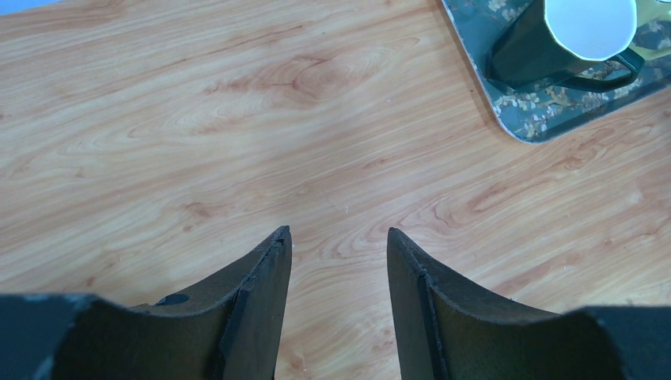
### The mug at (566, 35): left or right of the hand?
right

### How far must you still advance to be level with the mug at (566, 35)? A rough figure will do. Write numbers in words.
one hundred eighty-eight millimetres

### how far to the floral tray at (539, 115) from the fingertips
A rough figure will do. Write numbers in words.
three hundred forty-three millimetres

